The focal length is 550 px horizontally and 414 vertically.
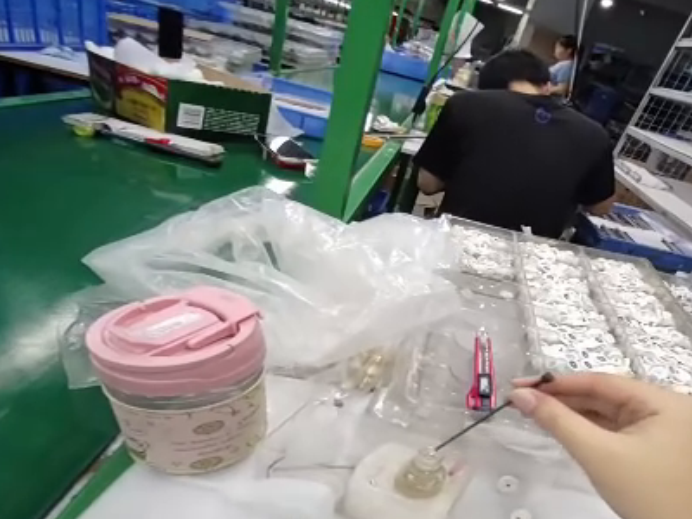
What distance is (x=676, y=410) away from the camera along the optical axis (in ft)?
0.67

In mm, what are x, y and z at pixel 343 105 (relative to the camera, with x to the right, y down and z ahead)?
(4, -238, 699)

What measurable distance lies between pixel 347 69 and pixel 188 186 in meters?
0.68

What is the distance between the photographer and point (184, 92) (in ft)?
3.83

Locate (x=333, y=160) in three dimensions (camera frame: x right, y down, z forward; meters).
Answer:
(-0.010, -0.164, 0.746)

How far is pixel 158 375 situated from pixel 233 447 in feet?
0.30

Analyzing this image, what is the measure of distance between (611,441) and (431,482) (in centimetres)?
14.4

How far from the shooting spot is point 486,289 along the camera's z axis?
603 millimetres

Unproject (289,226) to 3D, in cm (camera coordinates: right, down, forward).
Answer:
(-4.5, -3.7, 51.4)

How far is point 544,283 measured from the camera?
617 mm

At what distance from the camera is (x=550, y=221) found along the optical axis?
1278mm

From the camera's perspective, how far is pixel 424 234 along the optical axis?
1.711 feet

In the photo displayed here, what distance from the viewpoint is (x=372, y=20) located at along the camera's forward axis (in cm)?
64.0

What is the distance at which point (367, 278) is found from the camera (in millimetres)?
458

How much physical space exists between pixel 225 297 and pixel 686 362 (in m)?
0.45

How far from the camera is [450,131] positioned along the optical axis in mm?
1217

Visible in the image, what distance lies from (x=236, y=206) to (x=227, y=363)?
25.9 centimetres
